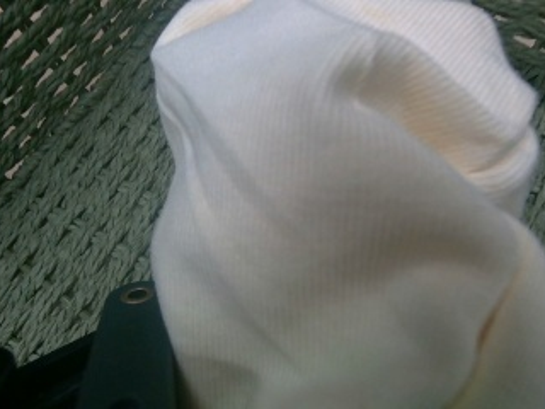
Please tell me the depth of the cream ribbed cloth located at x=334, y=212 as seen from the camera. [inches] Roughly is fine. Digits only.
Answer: 2
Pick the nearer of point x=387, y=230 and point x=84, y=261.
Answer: point x=387, y=230
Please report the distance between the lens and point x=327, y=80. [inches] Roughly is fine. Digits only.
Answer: 2
